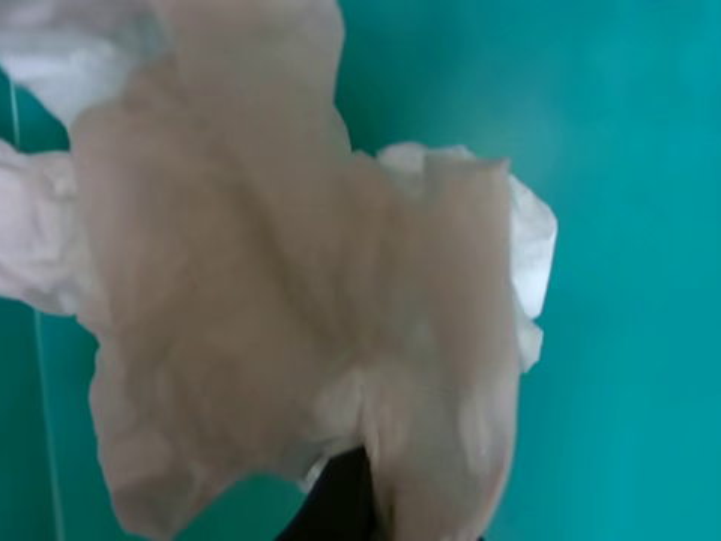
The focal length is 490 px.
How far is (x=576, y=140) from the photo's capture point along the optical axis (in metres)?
0.101

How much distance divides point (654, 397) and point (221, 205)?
0.106m

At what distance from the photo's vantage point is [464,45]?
9.9 cm

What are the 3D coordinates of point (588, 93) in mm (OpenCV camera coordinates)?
(48, -37, 100)

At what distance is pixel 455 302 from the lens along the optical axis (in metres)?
0.083

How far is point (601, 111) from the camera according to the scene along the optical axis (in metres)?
0.100

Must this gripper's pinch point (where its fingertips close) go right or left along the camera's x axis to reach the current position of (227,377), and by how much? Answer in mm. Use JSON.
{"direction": "left", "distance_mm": 29}

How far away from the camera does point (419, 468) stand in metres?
0.074

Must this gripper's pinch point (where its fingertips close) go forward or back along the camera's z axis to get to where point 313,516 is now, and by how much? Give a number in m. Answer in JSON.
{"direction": "back", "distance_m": 0.035}

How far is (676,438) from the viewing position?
0.113 meters

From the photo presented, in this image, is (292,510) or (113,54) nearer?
(113,54)

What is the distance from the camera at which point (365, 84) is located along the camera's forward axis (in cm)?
10.1

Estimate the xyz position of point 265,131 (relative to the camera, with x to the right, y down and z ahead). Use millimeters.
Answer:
(-18, -27, 96)

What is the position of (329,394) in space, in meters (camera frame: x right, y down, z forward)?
(-0.005, 0.022, 0.087)

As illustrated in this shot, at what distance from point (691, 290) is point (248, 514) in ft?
0.382

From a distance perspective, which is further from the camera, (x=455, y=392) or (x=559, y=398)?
(x=559, y=398)

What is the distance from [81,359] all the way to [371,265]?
72mm

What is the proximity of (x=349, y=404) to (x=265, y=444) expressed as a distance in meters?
0.020

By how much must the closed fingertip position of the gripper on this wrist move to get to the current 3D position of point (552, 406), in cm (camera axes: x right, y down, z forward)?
(4.1, -0.2, 1.6)

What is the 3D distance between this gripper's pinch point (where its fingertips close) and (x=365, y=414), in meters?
0.014

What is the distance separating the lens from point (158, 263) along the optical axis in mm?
96

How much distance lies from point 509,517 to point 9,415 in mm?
117

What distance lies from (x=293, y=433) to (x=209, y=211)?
0.046 metres

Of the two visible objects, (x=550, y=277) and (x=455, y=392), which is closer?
(x=455, y=392)

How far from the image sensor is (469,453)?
8.0 cm
